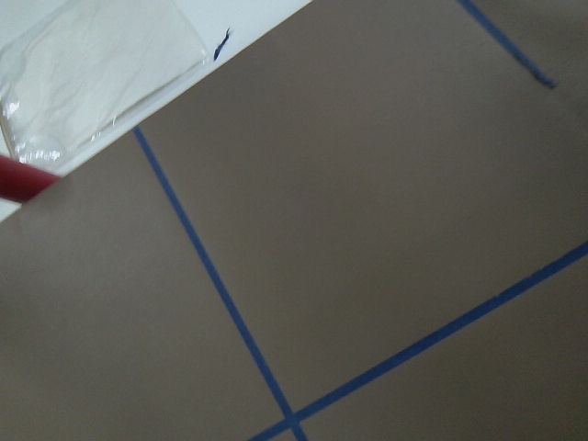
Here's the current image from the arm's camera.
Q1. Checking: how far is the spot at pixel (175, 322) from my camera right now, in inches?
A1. 18.3 in.

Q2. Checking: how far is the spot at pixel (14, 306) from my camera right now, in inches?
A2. 20.5 in.

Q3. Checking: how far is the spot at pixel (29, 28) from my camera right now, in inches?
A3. 29.3 in.

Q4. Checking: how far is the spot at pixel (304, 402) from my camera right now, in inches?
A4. 16.4 in.

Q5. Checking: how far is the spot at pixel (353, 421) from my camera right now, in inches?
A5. 15.9 in.

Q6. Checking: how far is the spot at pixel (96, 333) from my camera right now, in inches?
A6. 19.2 in.

